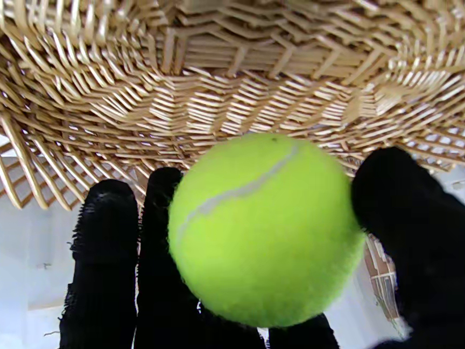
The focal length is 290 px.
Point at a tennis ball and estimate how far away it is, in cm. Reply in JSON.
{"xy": [267, 236], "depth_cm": 7.6}
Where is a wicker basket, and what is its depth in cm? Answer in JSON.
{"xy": [66, 93], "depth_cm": 15.6}
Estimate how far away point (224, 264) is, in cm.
7.9
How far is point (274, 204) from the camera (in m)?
0.076
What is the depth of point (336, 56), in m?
0.159
